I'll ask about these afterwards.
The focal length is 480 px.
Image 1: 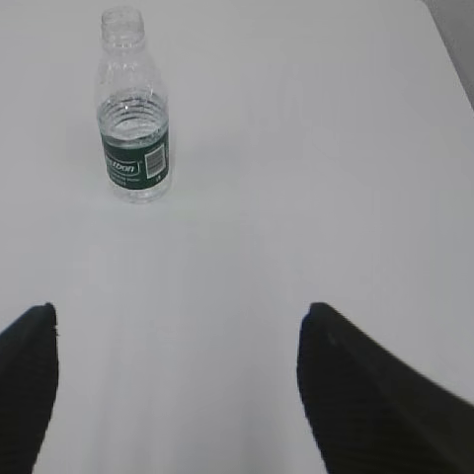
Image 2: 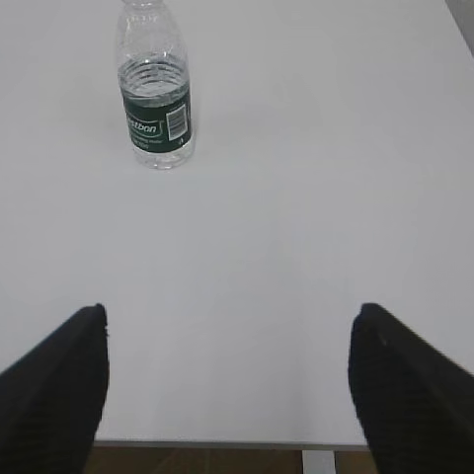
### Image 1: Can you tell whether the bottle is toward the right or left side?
left

